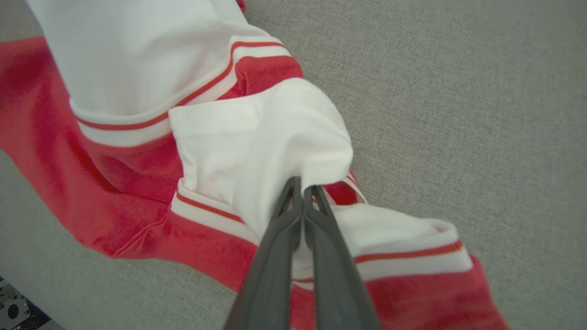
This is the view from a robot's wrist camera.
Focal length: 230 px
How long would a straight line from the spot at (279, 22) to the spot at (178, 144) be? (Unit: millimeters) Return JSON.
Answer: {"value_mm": 137}
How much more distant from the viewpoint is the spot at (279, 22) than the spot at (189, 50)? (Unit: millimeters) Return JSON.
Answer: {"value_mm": 62}
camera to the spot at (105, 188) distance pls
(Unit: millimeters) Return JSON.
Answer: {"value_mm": 144}
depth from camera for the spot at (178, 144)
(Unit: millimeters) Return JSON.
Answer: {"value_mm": 129}
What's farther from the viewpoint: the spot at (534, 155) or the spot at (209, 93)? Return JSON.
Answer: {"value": "spot at (534, 155)"}
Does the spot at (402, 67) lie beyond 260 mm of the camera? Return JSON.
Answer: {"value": false}
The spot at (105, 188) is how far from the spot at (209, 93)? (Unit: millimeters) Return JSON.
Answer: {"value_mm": 94}
